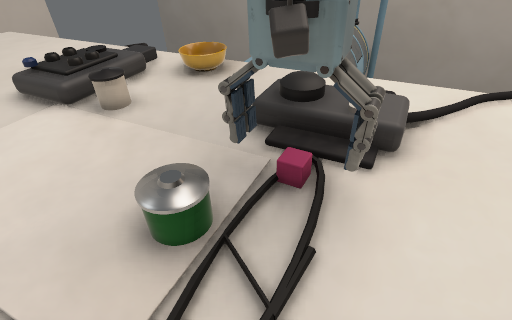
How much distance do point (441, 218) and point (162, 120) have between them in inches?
16.55

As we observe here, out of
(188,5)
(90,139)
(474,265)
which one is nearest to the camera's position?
(474,265)

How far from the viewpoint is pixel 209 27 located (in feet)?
7.83

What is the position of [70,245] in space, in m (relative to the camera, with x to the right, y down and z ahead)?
(-0.181, 0.083, 0.296)

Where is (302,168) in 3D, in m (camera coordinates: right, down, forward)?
(0.052, 0.010, 0.341)

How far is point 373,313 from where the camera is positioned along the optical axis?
0.24 m

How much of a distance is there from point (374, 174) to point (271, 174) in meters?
0.13

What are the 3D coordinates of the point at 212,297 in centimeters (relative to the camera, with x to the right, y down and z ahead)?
(-3.6, 11.5, 25.3)

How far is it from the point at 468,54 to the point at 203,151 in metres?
1.93

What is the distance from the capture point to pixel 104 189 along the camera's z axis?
363mm

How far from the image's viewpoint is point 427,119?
47.5 centimetres

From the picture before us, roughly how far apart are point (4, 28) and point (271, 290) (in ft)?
6.21

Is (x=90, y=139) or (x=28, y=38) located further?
(x=28, y=38)

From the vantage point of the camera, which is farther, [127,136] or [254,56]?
[127,136]

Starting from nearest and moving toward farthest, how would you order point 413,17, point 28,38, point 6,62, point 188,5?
point 6,62 → point 28,38 → point 413,17 → point 188,5

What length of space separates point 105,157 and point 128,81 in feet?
1.00

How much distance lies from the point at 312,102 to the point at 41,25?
1.81 m

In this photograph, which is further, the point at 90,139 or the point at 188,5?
the point at 188,5

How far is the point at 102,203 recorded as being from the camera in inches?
13.50

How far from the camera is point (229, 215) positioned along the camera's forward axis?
0.33 meters

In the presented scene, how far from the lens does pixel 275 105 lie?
45.0 centimetres

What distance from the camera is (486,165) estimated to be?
1.258 ft

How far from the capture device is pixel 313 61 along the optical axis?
10.13 inches
